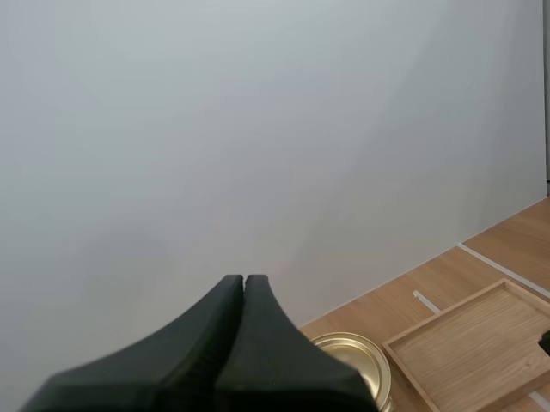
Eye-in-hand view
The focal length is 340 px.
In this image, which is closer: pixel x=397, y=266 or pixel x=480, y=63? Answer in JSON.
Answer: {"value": "pixel x=480, y=63"}
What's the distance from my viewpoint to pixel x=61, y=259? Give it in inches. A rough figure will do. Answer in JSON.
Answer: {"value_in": 20}
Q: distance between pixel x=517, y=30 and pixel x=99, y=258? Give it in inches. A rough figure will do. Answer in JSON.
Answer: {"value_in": 33}
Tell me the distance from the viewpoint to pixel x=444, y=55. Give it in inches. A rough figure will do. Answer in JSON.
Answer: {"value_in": 23}
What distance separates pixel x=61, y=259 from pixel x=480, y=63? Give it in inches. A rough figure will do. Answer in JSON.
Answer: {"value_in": 31}
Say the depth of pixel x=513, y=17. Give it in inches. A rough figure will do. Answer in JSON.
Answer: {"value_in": 23}
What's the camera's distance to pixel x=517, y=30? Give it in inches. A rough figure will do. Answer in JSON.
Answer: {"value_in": 24}
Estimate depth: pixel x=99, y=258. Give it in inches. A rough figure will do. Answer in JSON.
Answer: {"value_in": 21}
